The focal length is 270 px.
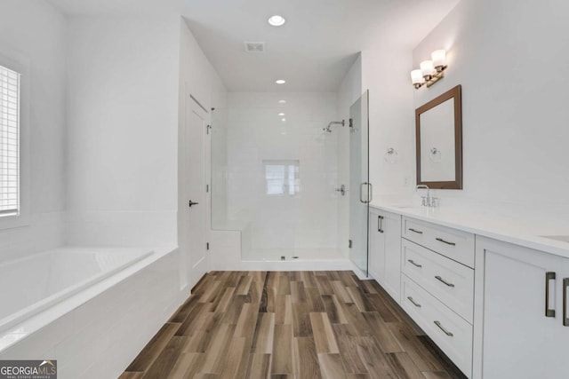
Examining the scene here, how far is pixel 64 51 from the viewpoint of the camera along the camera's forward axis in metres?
2.42

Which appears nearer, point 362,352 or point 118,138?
point 362,352

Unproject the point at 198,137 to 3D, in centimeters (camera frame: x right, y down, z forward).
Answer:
(-98, -60, 309)

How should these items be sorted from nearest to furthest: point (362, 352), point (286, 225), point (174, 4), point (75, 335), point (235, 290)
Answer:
point (75, 335) < point (362, 352) < point (174, 4) < point (235, 290) < point (286, 225)

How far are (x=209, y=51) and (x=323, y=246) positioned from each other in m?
3.15

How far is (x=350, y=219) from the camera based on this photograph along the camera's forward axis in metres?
3.60

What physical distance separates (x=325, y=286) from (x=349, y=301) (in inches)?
16.8

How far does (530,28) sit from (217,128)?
10.8ft

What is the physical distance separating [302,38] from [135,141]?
1.96 meters

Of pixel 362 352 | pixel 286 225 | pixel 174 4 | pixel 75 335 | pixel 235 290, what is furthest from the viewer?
pixel 286 225

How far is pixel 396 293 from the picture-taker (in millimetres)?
2400

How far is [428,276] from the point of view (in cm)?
190

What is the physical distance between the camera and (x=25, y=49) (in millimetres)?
2039

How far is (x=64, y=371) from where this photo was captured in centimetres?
118

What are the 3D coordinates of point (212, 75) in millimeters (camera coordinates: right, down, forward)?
(-951, -1505, 3553)

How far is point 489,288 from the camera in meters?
1.33

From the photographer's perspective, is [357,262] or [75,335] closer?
[75,335]

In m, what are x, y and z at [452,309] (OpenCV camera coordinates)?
(1.00, 0.71, 1.61)

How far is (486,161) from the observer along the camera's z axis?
205cm

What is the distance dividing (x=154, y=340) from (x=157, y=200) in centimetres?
112

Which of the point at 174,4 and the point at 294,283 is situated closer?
the point at 174,4

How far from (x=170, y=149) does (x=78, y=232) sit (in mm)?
1124

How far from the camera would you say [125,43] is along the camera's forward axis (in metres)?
2.44
